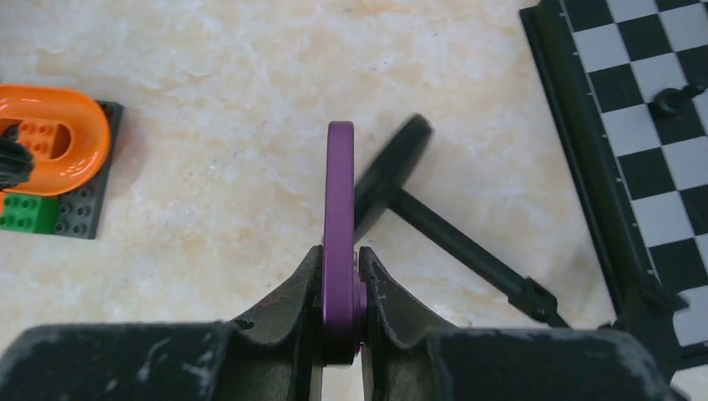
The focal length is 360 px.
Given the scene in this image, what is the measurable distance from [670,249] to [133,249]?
43.6cm

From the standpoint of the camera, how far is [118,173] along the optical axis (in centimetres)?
33.1

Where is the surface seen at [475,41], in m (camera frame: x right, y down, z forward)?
(0.113, -0.150, 0.334)

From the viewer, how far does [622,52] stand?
0.942ft

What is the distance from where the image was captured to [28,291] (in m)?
0.32

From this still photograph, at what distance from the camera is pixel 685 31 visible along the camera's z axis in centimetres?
28.7

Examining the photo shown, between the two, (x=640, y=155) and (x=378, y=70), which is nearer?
(x=640, y=155)

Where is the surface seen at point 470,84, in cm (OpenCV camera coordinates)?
(10.6, -10.8, 32.8)

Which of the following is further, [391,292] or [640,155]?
[640,155]

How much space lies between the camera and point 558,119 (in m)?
0.32

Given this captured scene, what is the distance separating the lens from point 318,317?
0.09m

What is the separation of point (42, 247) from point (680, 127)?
0.55 metres

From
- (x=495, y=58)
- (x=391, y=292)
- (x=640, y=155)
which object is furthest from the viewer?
(x=495, y=58)

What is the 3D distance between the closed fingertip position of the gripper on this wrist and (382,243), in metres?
0.17

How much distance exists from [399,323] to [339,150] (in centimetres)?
5.2

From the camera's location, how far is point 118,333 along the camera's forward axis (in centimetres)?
3.3

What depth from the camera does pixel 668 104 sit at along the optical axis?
10.71 inches

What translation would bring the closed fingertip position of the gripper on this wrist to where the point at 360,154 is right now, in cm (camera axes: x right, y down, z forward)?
(0.9, -6.3, 17.4)

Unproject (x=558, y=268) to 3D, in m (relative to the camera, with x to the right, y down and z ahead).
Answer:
(0.172, 0.055, 0.302)

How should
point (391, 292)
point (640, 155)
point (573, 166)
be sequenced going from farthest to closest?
point (573, 166)
point (640, 155)
point (391, 292)

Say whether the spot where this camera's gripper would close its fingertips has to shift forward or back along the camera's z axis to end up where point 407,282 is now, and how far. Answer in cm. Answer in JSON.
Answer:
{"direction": "forward", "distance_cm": 15.7}

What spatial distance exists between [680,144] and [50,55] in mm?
564

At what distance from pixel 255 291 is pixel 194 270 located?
57mm

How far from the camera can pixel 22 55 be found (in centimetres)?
35.2

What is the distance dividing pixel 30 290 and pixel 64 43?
238 millimetres

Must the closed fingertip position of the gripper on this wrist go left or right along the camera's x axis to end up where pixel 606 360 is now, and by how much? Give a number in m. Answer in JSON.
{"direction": "right", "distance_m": 0.026}

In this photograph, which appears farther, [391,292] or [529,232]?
[529,232]
